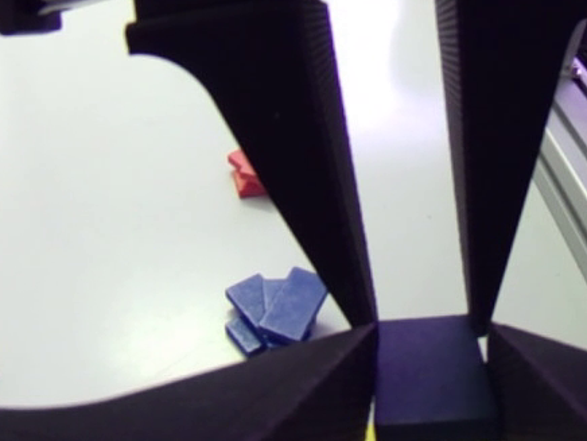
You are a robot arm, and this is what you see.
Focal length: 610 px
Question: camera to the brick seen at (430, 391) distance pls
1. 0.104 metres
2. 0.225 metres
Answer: 1

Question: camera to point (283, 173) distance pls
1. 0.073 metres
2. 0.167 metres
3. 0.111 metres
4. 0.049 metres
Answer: 3

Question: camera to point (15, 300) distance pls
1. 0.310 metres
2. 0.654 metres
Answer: 1

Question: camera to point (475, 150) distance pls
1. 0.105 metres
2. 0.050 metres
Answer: 1

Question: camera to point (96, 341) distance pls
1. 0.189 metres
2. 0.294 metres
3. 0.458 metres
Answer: 2

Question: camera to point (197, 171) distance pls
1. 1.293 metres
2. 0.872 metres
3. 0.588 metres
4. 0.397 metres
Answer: 4

